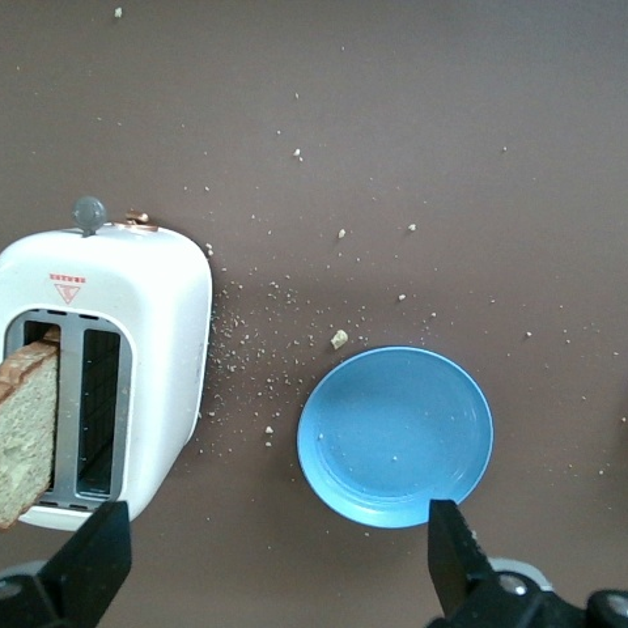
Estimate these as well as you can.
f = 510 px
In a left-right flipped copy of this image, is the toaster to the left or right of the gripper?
right
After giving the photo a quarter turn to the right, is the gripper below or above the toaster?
below
